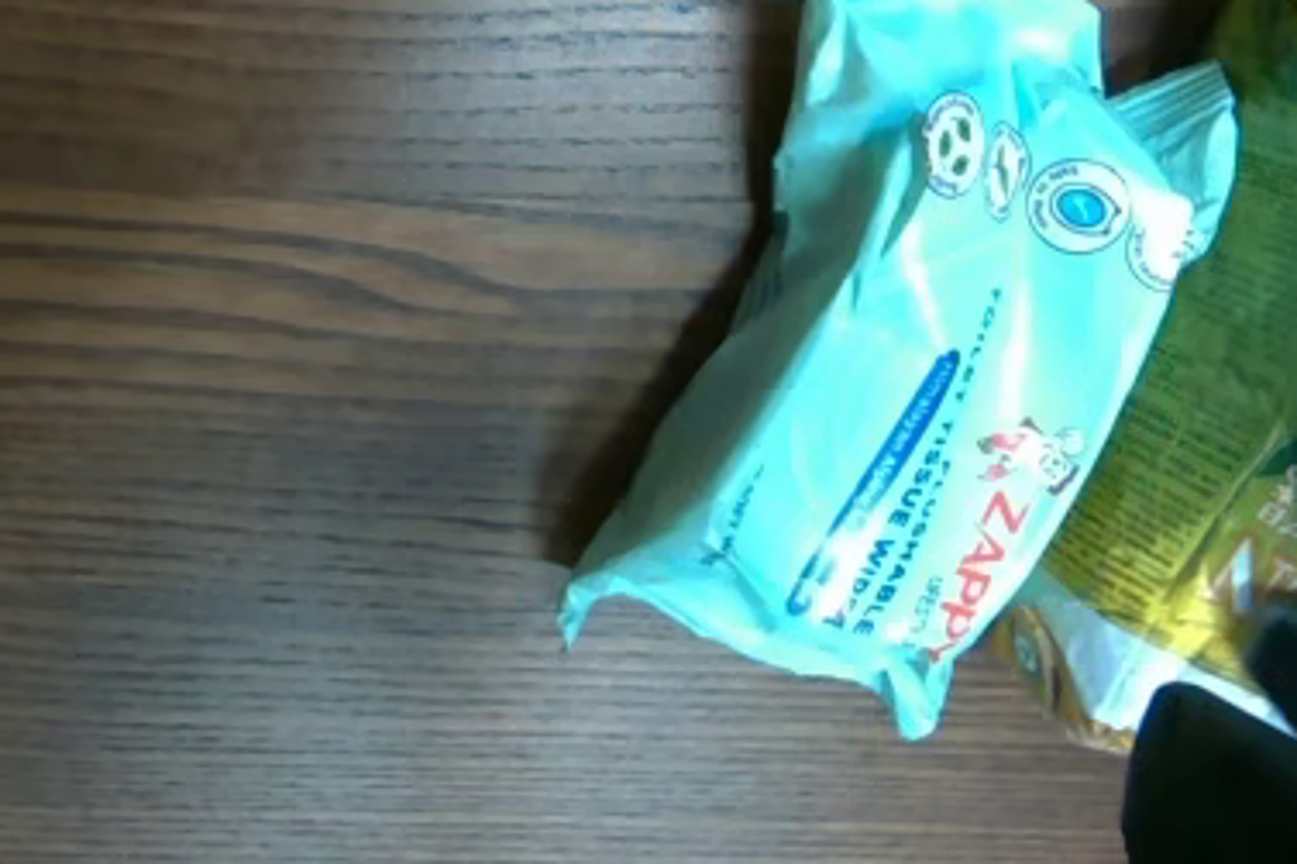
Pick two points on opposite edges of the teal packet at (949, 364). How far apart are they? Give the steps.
True size ≈ 6.0 cm
Edges: (749, 286), (1108, 427)
Apparent size = √((1108 − 749)² + (427 − 286)²) = 386 px
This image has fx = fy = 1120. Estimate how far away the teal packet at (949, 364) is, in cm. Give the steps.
Depth = focal length × true size ÷ apparent size = 1120 × 6.0 ÷ 386 = 17.4 cm
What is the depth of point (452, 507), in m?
0.203
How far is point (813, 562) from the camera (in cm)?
17.9
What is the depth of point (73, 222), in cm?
18.1
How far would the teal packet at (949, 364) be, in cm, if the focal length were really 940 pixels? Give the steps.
Depth = focal length × true size ÷ apparent size = 940 × 6.0 ÷ 386 = 14.6 cm
